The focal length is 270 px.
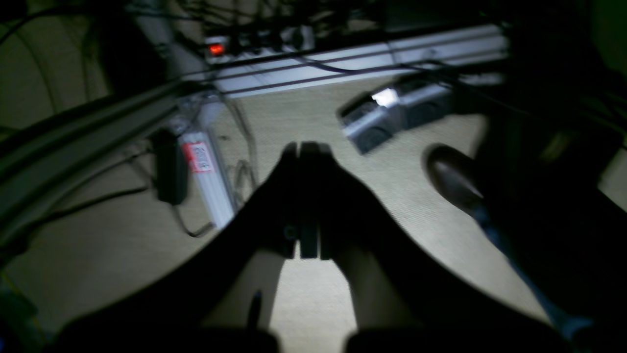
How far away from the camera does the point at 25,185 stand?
0.24 meters

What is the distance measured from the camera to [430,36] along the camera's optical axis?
18.85 inches

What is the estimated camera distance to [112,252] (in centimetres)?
86.6

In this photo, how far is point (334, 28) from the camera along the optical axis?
510mm

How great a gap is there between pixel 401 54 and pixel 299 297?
0.80 m

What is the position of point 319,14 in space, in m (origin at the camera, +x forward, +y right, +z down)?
(0.500, 0.011, -0.303)

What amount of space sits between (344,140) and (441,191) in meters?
0.28

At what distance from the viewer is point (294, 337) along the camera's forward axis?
1.02 meters

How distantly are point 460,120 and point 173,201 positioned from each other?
74.0cm

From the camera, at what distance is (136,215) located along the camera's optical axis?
2.619 ft

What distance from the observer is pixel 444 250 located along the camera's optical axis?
843mm

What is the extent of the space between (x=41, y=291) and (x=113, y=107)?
1.07 metres

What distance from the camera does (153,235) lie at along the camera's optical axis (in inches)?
32.79

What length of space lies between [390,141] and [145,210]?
72.2 cm

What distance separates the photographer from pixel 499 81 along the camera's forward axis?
525 mm

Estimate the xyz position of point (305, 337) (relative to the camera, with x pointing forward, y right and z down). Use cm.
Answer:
(101.7, -3.2, 60.8)

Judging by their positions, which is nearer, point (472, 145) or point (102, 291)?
point (472, 145)

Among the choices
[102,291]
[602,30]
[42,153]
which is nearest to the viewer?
[42,153]

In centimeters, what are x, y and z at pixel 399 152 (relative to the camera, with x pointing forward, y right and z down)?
(67.8, 21.6, -6.2)

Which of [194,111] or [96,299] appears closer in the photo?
[194,111]

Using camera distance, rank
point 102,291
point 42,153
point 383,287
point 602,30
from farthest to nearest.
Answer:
point 102,291 > point 602,30 > point 42,153 > point 383,287

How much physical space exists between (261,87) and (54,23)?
1.576 ft

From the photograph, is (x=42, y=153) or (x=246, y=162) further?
(x=246, y=162)
